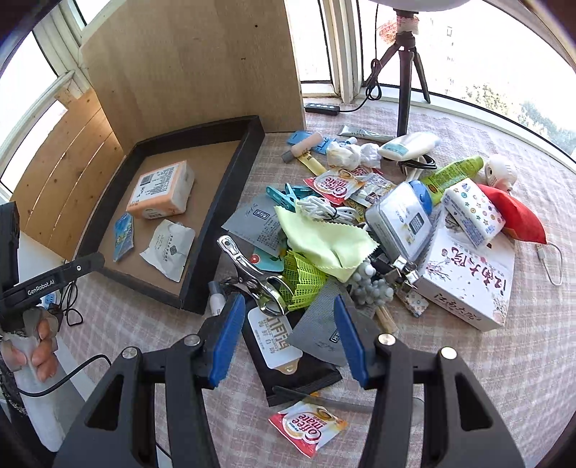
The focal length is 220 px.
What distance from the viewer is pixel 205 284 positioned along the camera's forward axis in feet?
0.835

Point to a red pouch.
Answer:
[515, 216]

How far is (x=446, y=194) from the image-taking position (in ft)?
0.643

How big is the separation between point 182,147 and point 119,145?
30.8 cm

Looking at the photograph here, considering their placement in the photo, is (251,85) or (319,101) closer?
(251,85)

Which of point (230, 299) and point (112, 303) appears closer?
point (230, 299)

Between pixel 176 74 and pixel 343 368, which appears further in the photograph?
pixel 176 74

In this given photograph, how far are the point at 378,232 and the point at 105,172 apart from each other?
70.6 cm

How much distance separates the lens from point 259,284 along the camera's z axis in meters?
0.202

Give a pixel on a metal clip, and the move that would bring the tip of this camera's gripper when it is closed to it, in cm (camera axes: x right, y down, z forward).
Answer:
(252,274), offset (-3.7, -0.3, 8.4)

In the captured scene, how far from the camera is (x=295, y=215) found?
0.689ft

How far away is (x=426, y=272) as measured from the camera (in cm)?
18.0

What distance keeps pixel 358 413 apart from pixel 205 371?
0.653 ft

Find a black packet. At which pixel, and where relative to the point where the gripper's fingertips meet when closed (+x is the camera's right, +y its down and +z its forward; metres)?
[306, 374], offset (0.016, 0.098, 0.063)

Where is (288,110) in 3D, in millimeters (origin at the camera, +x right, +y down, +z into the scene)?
(-1, -221, 333)

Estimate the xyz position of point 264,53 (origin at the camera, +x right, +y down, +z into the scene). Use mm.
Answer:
(-38, -291, 254)

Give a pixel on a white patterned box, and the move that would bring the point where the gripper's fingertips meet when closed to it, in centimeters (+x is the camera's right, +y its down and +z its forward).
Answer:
(468, 284), offset (17.8, 0.8, 3.4)

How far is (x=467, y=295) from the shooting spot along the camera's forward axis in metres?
0.159

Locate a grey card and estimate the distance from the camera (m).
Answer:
[317,331], 0.185 m

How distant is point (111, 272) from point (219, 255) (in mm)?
184

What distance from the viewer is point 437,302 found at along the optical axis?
191 mm

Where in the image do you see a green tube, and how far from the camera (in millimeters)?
(454,173), 255 millimeters

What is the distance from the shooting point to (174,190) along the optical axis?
0.297 m
